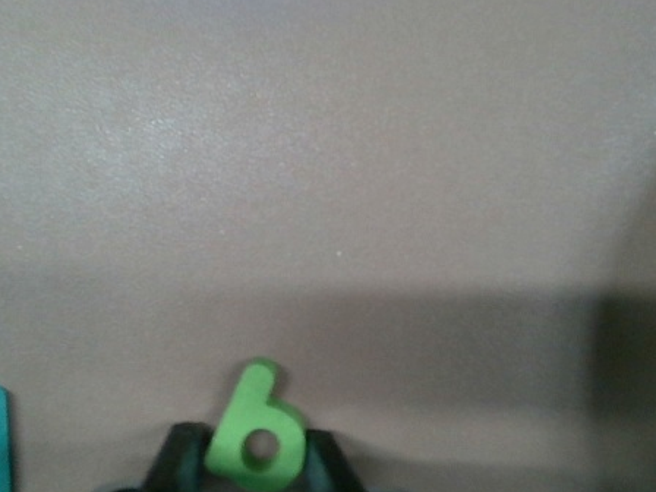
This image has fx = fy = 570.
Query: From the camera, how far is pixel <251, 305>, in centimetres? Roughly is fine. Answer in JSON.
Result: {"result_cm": 15}
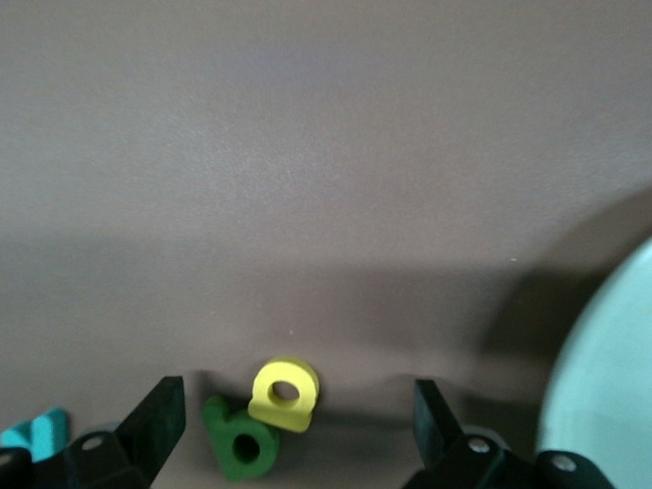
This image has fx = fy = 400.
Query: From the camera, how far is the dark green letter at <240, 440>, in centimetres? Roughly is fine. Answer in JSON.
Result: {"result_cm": 15}
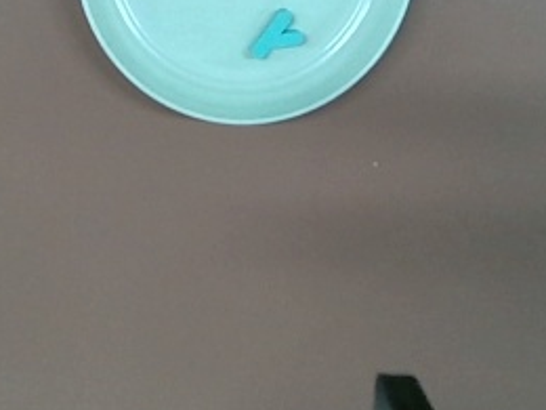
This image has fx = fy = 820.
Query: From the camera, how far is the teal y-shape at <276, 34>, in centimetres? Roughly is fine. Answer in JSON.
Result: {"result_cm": 49}
